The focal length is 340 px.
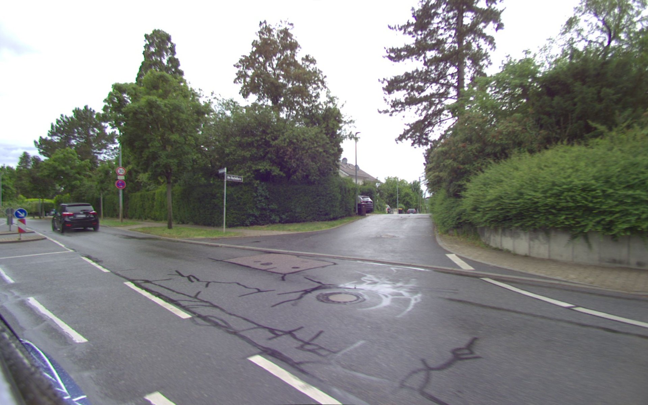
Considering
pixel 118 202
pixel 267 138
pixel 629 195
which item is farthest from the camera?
pixel 118 202

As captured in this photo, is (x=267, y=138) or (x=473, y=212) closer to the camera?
(x=473, y=212)

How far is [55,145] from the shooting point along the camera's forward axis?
127ft

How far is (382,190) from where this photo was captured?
127 ft

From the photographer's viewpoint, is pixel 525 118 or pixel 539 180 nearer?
pixel 539 180

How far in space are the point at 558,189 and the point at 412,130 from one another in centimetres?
1570

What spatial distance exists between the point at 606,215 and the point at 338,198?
14495 mm

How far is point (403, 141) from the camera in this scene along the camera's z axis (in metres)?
22.8

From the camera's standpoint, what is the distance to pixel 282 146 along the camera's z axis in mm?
17892

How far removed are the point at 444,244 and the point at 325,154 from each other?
9624 millimetres

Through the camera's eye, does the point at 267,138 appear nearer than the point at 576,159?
No

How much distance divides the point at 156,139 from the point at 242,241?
7.09 m

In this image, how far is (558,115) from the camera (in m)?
11.7

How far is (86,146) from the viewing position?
38.0 m

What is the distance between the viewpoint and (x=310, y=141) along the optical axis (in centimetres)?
1833

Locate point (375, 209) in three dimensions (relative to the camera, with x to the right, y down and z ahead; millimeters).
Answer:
(5457, 805, 32654)

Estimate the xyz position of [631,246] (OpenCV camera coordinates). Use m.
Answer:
(6.64, 0.93, 7.14)

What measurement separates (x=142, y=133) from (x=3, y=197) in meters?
86.8

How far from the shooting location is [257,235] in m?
14.6

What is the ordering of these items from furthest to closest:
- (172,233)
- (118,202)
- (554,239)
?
(118,202) → (172,233) → (554,239)

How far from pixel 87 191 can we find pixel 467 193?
113ft

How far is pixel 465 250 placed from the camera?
31.9 feet

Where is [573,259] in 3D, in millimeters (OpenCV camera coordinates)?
(5985, 1332, 7930)
